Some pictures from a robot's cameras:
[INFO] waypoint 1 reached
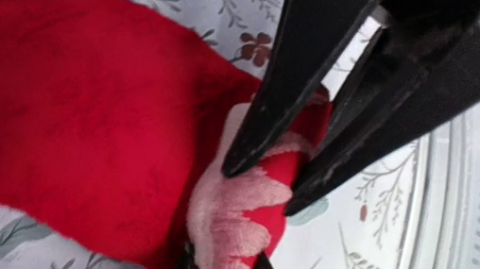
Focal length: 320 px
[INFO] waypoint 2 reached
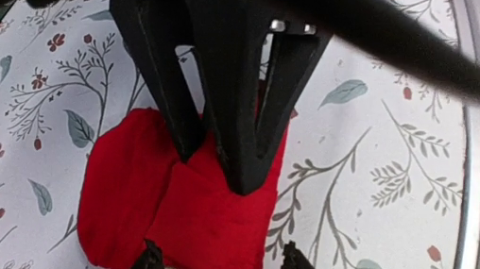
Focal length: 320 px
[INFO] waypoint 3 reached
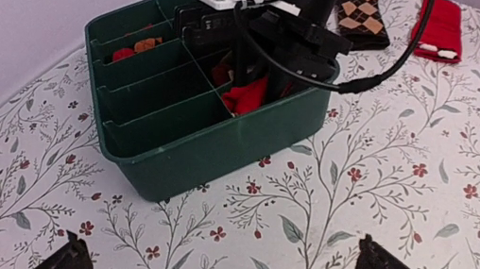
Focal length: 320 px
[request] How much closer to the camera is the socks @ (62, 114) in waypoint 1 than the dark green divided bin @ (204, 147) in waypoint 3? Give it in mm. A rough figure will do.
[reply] 182 mm
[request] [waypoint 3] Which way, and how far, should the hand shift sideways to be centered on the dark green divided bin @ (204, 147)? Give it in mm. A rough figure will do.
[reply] left: 14 mm
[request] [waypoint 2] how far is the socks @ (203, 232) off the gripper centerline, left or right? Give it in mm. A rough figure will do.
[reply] left: 6 mm
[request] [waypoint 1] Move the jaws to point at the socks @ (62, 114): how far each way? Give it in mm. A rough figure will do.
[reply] left: 48 mm / up: 44 mm
